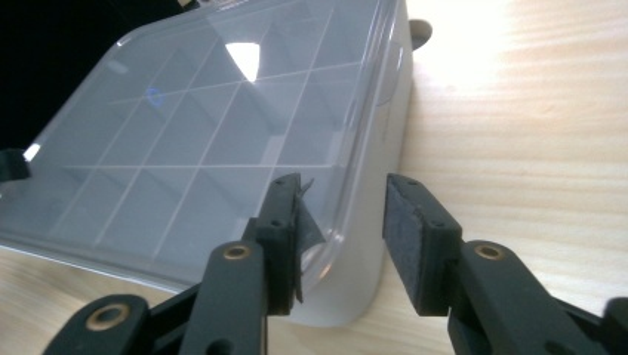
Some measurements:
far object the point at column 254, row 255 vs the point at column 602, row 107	The point at column 602, row 107.
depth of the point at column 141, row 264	167 millimetres.
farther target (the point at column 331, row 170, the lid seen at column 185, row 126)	The lid seen at column 185, row 126.
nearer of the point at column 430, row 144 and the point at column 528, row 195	The point at column 528, row 195.
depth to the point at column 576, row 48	228 millimetres.
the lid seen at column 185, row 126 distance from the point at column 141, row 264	100 millimetres.
